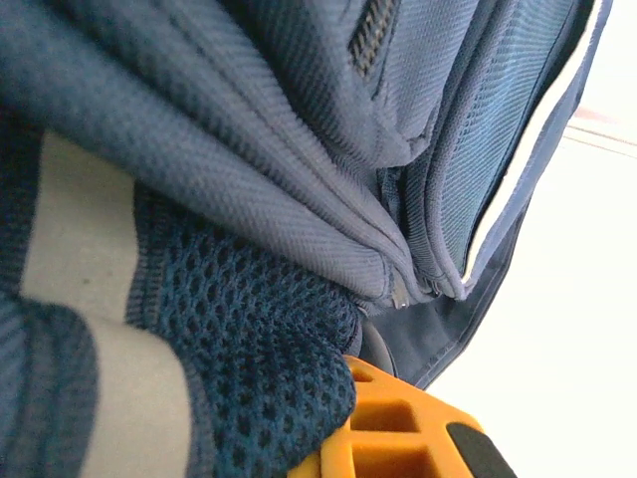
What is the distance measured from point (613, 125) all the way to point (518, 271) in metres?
0.30

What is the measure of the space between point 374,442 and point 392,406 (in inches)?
0.51

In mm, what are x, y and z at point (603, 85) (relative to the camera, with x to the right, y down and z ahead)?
(476, -249, 631)

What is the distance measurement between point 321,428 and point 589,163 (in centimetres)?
78.3

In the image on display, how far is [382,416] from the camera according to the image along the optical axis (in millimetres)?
72

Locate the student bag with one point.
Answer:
[249, 199]

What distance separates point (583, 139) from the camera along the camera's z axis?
2.216 ft

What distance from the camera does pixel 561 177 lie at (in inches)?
26.57

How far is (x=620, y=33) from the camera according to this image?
539 millimetres

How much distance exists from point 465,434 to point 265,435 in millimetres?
32

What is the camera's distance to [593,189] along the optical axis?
64.8 cm

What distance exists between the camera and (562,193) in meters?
0.67

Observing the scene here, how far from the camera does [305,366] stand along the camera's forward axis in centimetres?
6.1

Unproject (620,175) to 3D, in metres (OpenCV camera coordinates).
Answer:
(0.507, -0.100, 0.635)

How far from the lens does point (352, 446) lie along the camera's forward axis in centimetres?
5.8
